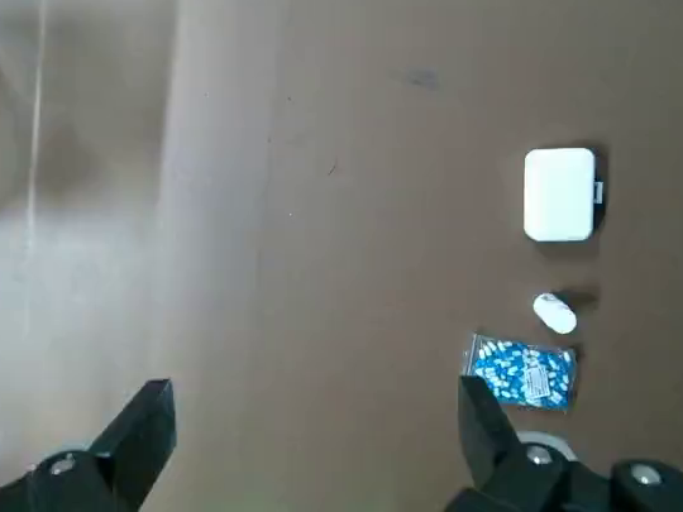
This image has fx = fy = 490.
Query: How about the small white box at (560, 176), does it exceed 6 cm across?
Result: yes
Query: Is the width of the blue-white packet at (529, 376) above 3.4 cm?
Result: yes
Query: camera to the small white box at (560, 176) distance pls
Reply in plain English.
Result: The range from the camera to the small white box at (560, 176) is 56.3 cm.
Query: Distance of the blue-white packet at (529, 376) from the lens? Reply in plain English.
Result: The blue-white packet at (529, 376) sits 61.7 cm from the camera.
